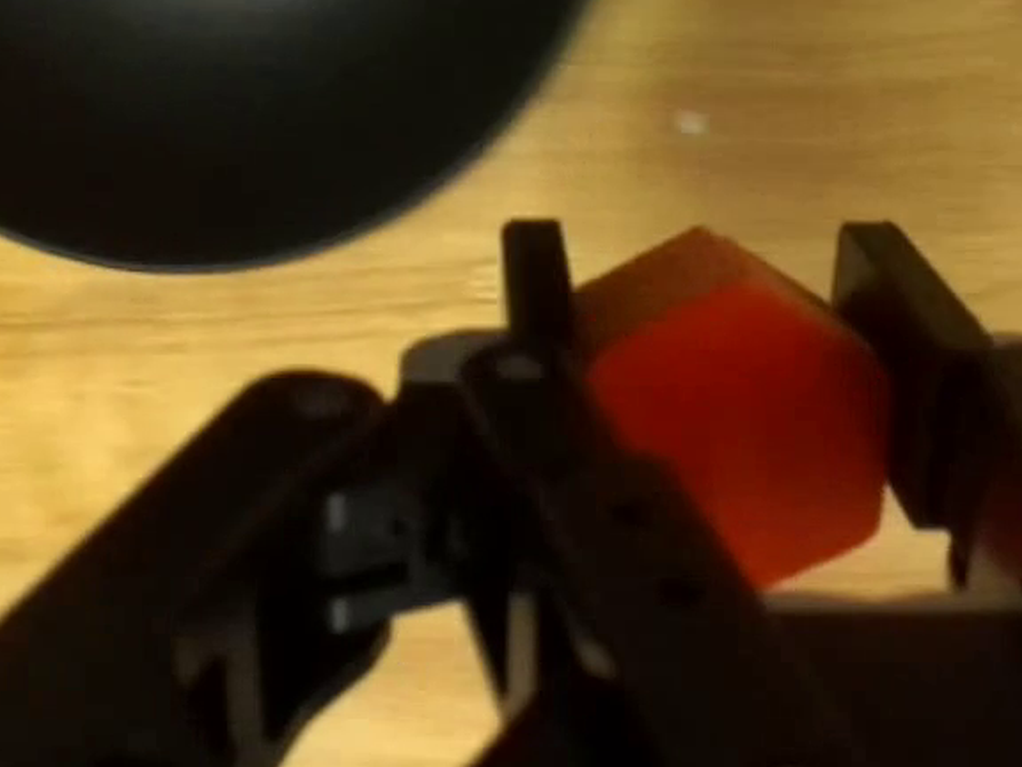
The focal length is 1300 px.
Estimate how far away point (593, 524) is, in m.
0.09
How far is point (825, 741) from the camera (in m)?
0.07
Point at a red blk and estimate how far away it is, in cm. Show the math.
Location: (740, 425)
Edge pixels: (625, 264), (874, 534)
Size in the image = sqrt((874 - 625)^2 + (534 - 264)^2) = 367 px
Actual size: about 4.1 cm
Depth = focal length * actual size / size in the image = 1300 * 4.1 / 367 = 14.5 cm
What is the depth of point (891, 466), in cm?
14.7
